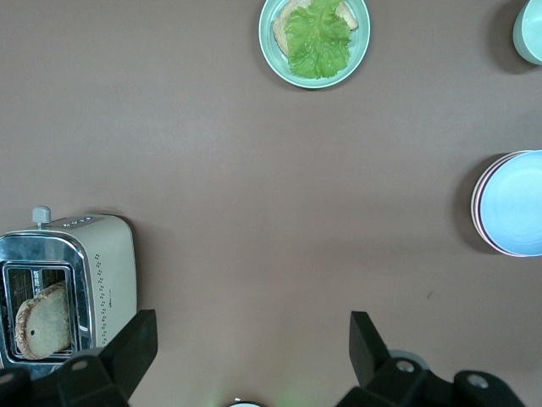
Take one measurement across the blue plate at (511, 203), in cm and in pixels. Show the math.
Physical span: about 17.7 cm
Edge pixels: (510, 159), (510, 253)
Span in the image = 253 - 159 = 94 px
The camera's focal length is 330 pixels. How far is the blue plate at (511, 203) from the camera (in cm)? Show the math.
Depth = focal length * physical span / span in the image = 330 * 17.7 / 94 = 62.1 cm
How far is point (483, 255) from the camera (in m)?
0.659
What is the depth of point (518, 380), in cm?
69.7
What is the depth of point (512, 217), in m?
0.628
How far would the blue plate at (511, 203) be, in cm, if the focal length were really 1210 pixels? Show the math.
Depth = focal length * physical span / span in the image = 1210 * 17.7 / 94 = 227.8 cm
